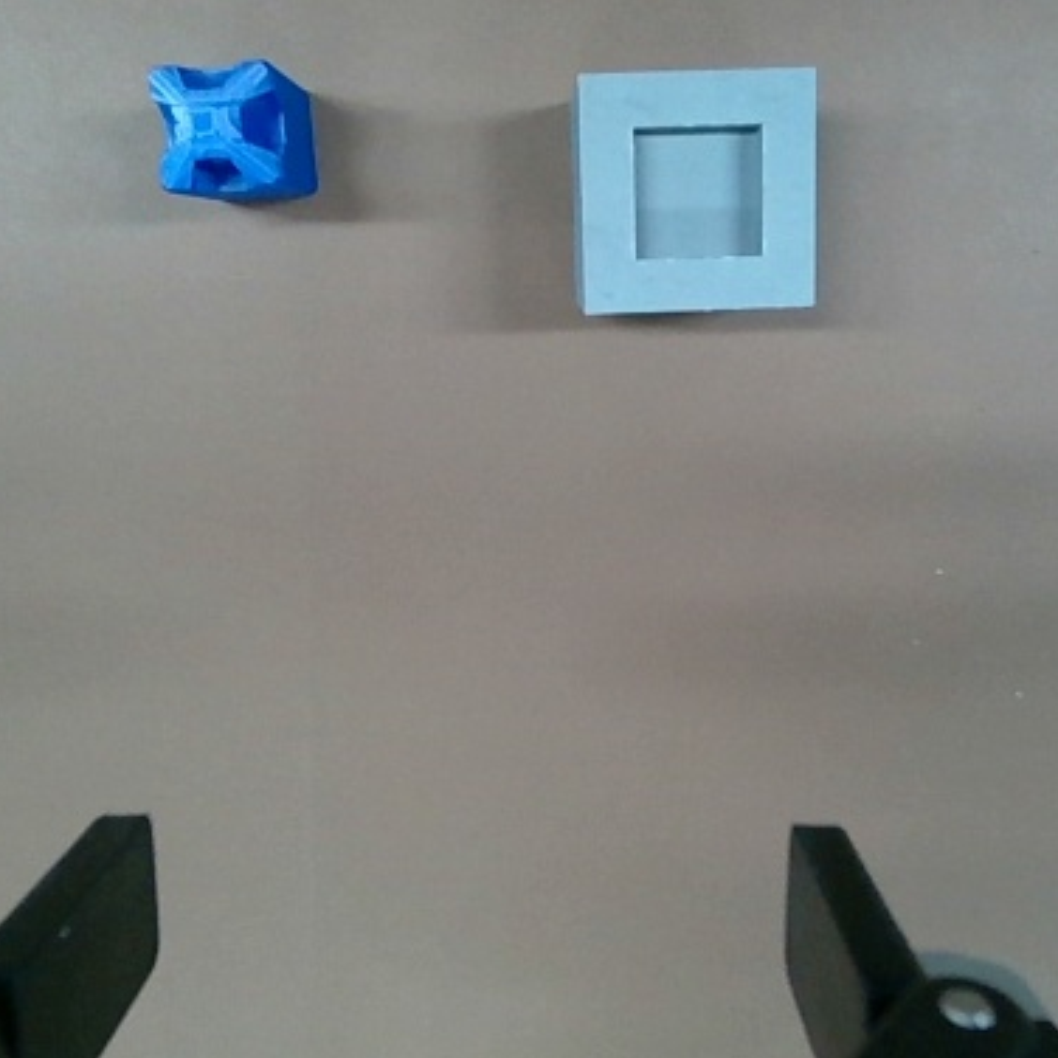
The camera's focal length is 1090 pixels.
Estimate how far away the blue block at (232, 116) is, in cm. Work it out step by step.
True size ≈ 5.1 cm
Endpoints: (229, 67), (238, 202)
Size in the image = sqrt((238 - 229)^2 + (202 - 67)^2) = 135 px
Distance = focal length * true size / size in the image = 1090 * 5.1 / 135 = 41.2 cm
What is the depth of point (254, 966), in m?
0.550
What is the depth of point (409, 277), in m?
0.491
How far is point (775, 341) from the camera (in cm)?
50.4
